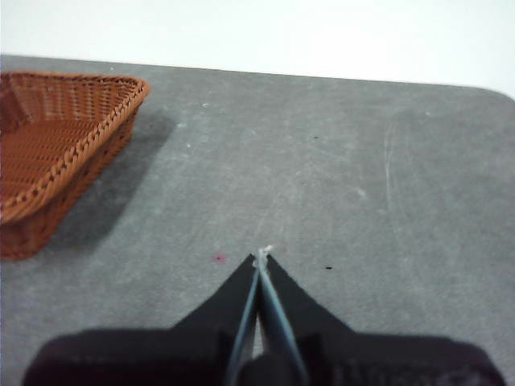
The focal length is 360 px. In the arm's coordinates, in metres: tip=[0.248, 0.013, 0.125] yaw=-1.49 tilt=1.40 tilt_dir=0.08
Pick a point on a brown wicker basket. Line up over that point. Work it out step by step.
Brown wicker basket: pixel (67, 122)
Spot straight below the gripper: below the picture
Gap right in the picture ≈ -0.250 m
Gap up in the picture ≈ 0.344 m
Picture right, in the arm's axes = (cos(yaw), sin(yaw)) = (cos(-1.49), sin(-1.49)) = (0.081, -0.997)
Picture up, in the arm's axes = (-sin(yaw), cos(yaw)) = (0.997, 0.081)
Move = gap right × picture right + gap up × picture up = -0.250 × (0.081, -0.997) + 0.344 × (0.997, 0.081) = (0.323, 0.277) m
Target = tip + move = (0.248, 0.013) + (0.323, 0.277) = (0.571, 0.290) m
Distance to move = √(0.323² + 0.277²) = 0.426 m
Lined up before the move (within 0.02 m)? 0.426 ≥ 0.02, so no
